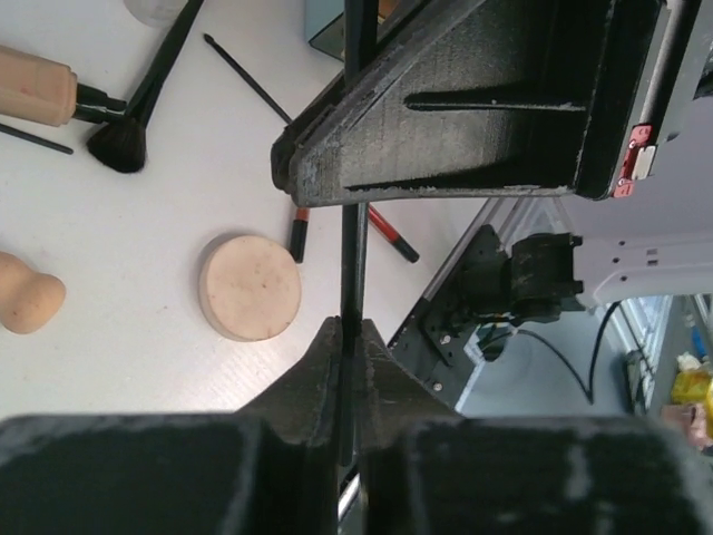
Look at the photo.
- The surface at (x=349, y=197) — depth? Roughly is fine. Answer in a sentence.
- The camera is 121 millimeters from the surface at (x=349, y=197).
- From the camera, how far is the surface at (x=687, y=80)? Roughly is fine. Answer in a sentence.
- The depth is 120 millimeters.
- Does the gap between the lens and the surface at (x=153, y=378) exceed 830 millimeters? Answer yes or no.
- no
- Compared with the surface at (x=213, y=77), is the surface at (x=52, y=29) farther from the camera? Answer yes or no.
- no
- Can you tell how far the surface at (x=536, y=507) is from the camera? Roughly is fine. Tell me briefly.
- Approximately 30 millimeters.
